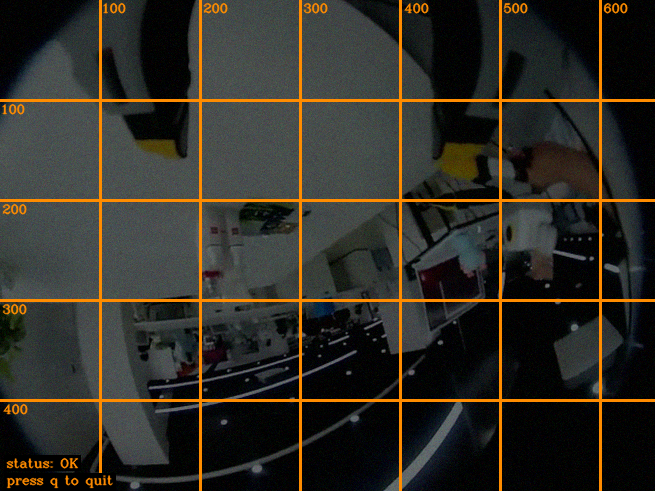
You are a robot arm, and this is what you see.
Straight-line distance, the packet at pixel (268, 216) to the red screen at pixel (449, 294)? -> About 650 millimetres.
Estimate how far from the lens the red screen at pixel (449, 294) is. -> Maybe 636 millimetres.
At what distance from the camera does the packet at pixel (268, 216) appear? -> The camera is 468 millimetres from the packet at pixel (268, 216).
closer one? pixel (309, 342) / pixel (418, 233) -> Pixel (418, 233) is nearer the lens.
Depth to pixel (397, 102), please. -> It's roughly 242 millimetres from the lens.
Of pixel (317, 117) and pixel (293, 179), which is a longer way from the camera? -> Pixel (293, 179), I'd say.
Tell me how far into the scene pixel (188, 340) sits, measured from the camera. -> About 3408 millimetres.
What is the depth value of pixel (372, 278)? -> Looks like 3873 millimetres.
